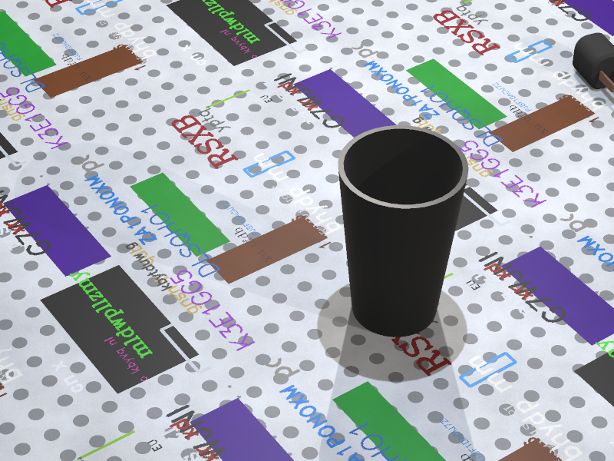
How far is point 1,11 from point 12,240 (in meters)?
0.242

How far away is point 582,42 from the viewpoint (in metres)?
1.091

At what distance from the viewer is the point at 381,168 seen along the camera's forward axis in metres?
0.907

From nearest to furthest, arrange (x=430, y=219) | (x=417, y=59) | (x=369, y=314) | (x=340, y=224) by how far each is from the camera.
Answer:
(x=430, y=219), (x=369, y=314), (x=340, y=224), (x=417, y=59)

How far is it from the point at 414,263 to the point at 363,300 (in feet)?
0.153

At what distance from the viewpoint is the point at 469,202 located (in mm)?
1008

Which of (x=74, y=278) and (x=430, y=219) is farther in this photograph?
(x=74, y=278)

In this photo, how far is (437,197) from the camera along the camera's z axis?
35.76 inches

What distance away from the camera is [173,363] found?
905 mm

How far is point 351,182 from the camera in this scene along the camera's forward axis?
0.895m

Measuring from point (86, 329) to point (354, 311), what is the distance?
15.1 cm

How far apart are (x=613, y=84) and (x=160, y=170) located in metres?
0.299

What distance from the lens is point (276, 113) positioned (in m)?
1.073

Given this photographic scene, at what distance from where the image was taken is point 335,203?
3.303 ft

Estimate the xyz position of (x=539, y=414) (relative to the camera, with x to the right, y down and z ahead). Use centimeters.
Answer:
(12.4, 9.8, 88.0)

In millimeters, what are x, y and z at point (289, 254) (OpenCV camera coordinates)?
(-10, 14, 972)

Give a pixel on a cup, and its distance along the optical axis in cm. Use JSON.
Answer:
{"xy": [399, 235], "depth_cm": 86.0}
